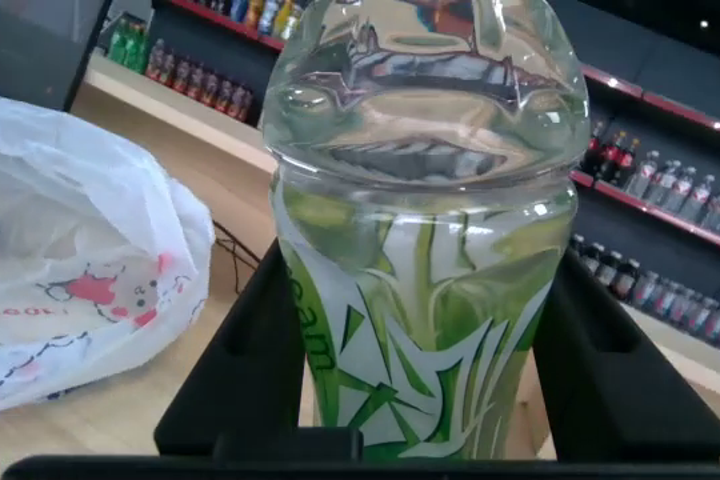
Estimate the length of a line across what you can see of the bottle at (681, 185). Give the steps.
Real size ≈ 17.8 cm
Endpoints: (667, 209), (694, 166)
Apparent size = √((694 - 667)² + (209 - 166)²) = 51 px
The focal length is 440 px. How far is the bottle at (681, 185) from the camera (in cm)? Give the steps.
Distance from the camera = focal length × real size / apparent size = 440 × 17.8 / 51 = 153.6 cm
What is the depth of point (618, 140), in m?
1.67
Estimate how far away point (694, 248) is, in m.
1.75
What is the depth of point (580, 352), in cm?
7.9
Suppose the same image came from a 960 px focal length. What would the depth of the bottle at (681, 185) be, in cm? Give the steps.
Distance from the camera = focal length × real size / apparent size = 960 × 17.8 / 51 = 335.1 cm
